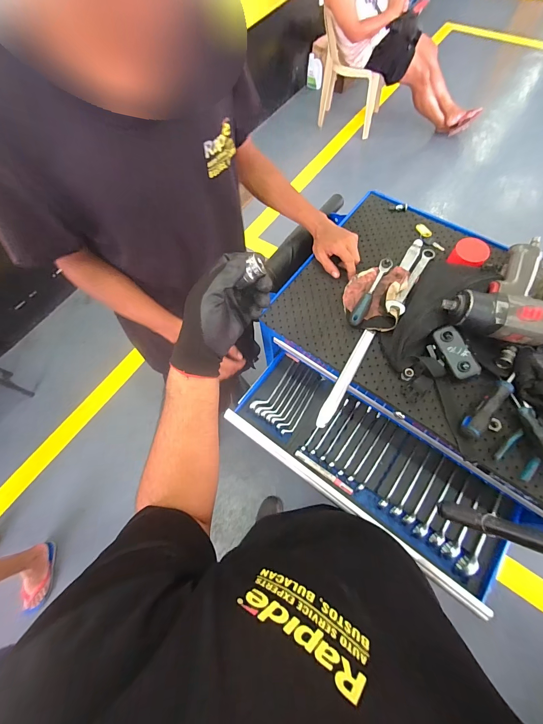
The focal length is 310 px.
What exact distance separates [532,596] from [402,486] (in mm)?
982

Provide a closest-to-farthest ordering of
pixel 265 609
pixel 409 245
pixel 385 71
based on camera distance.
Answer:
pixel 265 609, pixel 409 245, pixel 385 71

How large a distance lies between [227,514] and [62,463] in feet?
2.836

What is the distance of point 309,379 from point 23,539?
1.538 meters

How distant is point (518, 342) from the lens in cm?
53.6

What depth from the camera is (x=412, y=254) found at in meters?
0.682

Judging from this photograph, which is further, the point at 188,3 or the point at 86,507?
the point at 86,507

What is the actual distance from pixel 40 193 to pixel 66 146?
0.073 meters

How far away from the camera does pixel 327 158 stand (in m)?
2.472

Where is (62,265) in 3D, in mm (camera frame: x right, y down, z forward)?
(-382, -176, 561)

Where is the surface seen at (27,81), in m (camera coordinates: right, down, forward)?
(-0.281, -0.322, 0.354)

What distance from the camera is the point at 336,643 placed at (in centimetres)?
21.5

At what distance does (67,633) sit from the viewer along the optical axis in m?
0.173

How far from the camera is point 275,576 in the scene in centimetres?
25.5

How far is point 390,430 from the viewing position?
0.680m

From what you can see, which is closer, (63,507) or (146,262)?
(146,262)

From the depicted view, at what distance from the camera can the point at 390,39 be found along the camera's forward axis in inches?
75.24

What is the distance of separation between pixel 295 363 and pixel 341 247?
0.286 meters

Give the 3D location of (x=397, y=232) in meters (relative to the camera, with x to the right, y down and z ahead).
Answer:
(0.294, -0.303, 0.717)

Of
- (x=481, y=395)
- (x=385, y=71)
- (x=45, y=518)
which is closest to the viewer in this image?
(x=481, y=395)

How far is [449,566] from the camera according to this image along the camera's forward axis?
0.595 m

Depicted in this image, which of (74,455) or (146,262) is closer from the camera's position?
(146,262)

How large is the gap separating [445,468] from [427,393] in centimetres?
21.4
